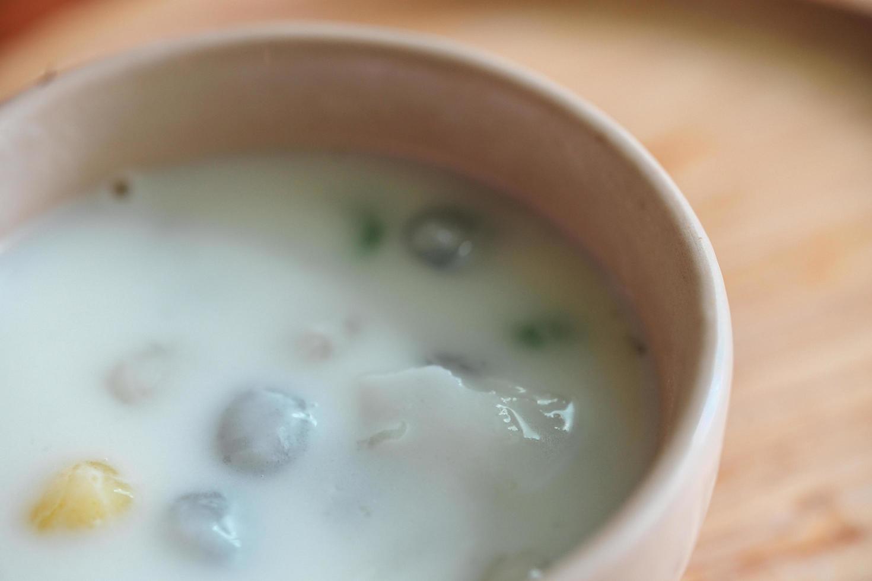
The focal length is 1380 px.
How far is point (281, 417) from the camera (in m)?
0.19
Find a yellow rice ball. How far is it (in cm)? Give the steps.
Position in the image: (82, 498)
Edge pixels: (31, 516), (126, 482)
Apparent size = √((126 - 31)² + (516 - 482)²) = 101 px
Real size ≈ 1.3 cm
Depth = focal length · real size / apparent size = 1380 · 1.3 / 101 = 17.8 cm
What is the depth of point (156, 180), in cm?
22.8
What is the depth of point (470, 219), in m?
0.22
